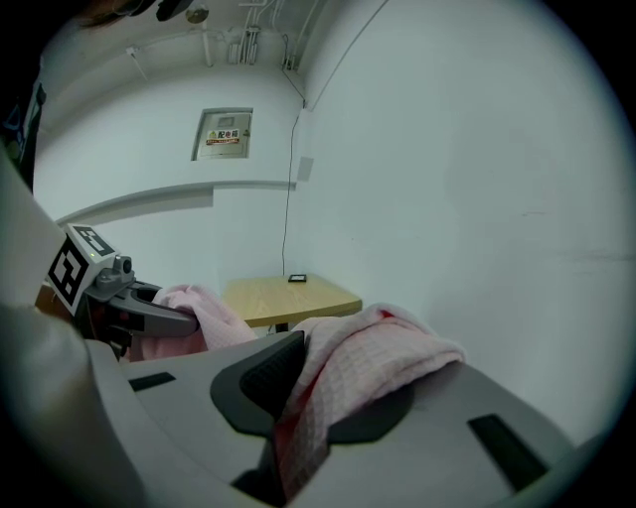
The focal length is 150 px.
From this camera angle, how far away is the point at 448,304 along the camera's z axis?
0.318 m

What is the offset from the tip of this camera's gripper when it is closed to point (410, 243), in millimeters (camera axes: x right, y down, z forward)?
(308, -89, 326)

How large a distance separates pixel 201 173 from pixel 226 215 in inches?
16.67

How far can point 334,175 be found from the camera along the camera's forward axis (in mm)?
816

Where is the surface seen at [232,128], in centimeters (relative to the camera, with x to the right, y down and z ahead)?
(-76.8, -114.8, 100.3)

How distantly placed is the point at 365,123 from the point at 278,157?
88.4 centimetres

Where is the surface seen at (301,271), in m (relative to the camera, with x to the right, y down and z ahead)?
(-0.141, 0.153, 1.363)

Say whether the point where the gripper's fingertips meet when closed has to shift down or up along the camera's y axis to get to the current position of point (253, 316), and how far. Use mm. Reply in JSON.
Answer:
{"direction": "down", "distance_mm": 168}

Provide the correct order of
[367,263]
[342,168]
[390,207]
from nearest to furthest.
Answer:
[390,207] → [367,263] → [342,168]

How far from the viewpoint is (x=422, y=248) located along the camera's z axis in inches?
15.51

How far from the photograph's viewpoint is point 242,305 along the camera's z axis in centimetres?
58.6

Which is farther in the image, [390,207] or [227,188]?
[227,188]

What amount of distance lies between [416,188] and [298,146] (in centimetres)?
120.1

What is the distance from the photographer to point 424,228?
1.255ft

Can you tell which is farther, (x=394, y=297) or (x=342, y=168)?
(x=342, y=168)

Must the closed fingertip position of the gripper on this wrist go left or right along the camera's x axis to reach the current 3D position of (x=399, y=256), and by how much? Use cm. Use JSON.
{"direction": "right", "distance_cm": 29.3}

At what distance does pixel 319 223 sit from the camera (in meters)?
1.024

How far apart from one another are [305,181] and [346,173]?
57.9cm

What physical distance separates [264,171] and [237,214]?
438 mm

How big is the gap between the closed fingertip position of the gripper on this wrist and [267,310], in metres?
0.511

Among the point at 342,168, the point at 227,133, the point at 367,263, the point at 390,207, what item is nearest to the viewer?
the point at 390,207

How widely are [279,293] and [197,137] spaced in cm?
150.4

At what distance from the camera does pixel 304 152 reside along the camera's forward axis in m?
1.138

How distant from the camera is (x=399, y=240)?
472mm

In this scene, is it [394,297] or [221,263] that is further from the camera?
[221,263]

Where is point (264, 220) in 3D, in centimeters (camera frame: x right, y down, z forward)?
(-44.0, -28.9, 121.0)

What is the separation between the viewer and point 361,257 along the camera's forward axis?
0.676 meters
